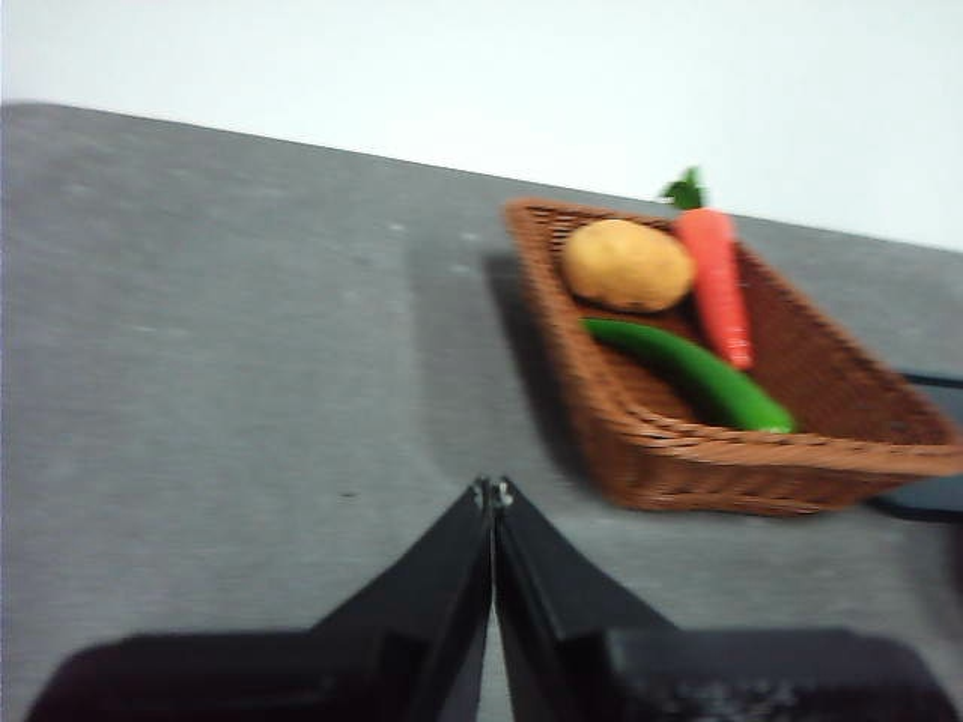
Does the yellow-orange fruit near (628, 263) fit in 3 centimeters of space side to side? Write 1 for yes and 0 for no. 0
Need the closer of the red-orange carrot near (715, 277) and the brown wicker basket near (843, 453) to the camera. brown wicker basket
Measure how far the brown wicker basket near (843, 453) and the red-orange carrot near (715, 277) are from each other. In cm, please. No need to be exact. 20
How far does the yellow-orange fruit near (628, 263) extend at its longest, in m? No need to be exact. 0.09
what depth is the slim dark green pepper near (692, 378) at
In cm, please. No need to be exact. 39
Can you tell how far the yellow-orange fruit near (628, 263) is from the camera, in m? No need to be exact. 0.46
